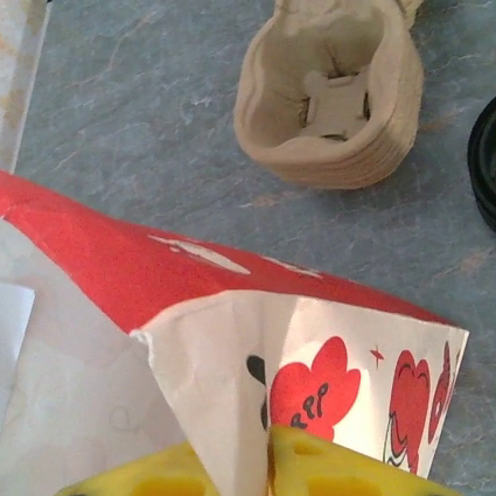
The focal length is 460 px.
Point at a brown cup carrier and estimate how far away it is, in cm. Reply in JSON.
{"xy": [329, 88], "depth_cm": 31.0}
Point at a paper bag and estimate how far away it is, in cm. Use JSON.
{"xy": [166, 337], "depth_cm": 6.7}
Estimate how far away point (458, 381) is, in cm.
28.1
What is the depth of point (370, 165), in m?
0.265
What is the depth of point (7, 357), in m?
0.168
